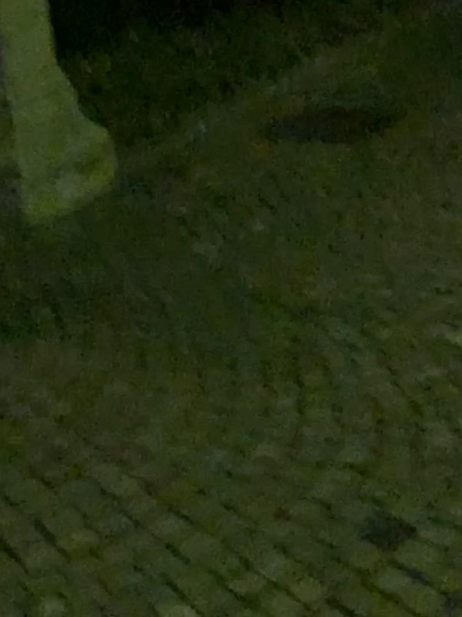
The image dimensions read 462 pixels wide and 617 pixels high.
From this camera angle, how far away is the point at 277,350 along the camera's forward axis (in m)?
3.73

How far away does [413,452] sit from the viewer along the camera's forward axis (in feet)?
10.1

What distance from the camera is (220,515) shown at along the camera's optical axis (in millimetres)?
2848

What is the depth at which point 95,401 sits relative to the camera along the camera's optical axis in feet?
11.5

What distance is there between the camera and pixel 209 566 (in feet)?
8.66

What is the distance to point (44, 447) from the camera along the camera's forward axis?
3277 millimetres

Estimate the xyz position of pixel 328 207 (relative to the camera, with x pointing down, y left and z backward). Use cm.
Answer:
(-39, -38, -464)

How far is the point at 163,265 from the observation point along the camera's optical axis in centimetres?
447

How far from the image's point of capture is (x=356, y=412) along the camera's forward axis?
332 cm

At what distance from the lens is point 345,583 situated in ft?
8.38
